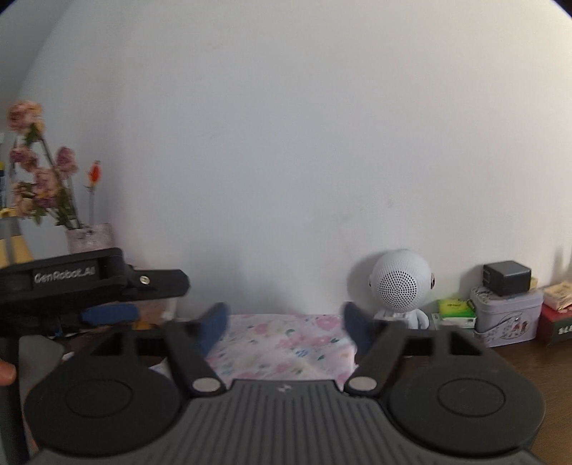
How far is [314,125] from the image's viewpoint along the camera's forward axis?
0.384 m

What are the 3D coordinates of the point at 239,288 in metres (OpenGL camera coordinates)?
(-0.084, -0.084, -0.469)

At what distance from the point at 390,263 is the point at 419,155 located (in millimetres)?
164

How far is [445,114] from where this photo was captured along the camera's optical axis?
308mm

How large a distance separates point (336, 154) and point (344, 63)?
0.518ft

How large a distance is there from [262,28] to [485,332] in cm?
61.7

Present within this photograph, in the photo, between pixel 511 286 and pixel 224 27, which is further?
pixel 224 27

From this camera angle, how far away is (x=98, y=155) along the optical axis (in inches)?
23.41

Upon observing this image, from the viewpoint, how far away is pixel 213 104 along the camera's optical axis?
44.1 centimetres

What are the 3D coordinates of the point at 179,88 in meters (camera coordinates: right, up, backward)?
(-0.228, 0.326, -0.468)

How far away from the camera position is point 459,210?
12.71 inches

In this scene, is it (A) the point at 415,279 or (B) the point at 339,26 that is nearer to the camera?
(A) the point at 415,279

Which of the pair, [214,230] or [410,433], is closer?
[410,433]

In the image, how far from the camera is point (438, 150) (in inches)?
12.69

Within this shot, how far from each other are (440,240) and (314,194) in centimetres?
20.4

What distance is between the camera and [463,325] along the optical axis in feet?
0.903

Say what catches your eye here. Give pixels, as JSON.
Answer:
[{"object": "dark desk", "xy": [536, 361]}, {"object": "floral garment", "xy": [282, 343]}]

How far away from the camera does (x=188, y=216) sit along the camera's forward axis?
1.611ft
